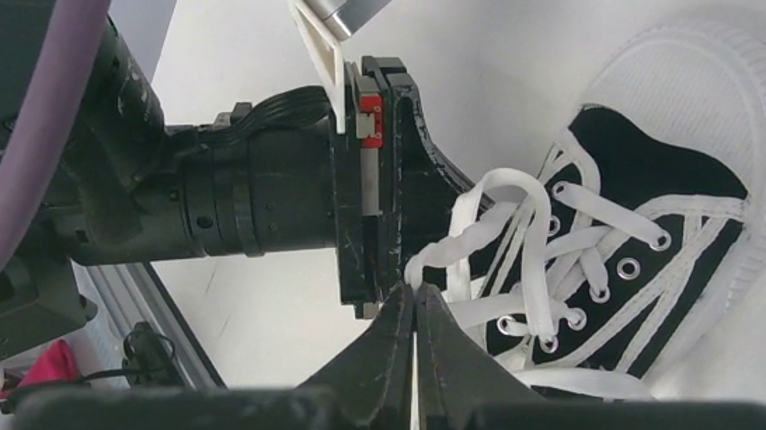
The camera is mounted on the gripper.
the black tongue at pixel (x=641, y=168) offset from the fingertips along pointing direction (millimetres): 75
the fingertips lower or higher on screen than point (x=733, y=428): higher
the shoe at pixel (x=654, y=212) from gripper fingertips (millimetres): 111
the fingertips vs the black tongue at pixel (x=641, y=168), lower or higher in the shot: lower
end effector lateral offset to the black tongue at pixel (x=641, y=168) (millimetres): 88 right
